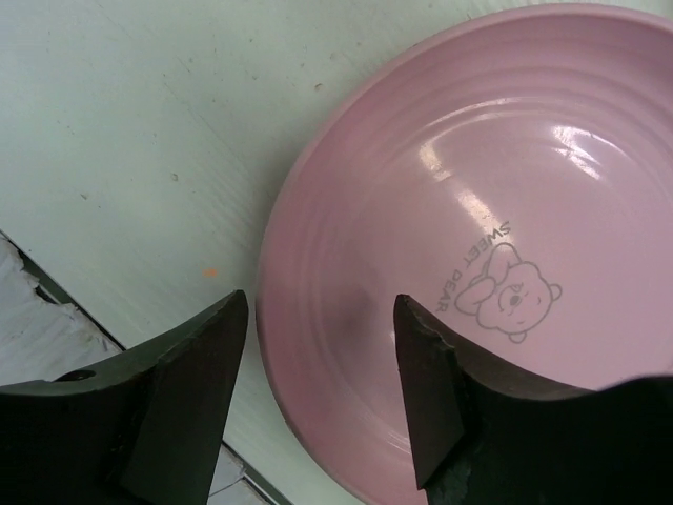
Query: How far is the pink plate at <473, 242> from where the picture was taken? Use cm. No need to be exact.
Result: 17 centimeters
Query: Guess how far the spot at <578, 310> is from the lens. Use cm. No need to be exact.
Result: 17 centimeters
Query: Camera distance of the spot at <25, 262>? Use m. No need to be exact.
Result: 0.17 meters
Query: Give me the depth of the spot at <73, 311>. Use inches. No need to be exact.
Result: 7 inches
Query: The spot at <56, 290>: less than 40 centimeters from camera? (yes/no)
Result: yes
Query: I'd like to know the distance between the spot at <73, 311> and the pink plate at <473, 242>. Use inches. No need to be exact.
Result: 7 inches
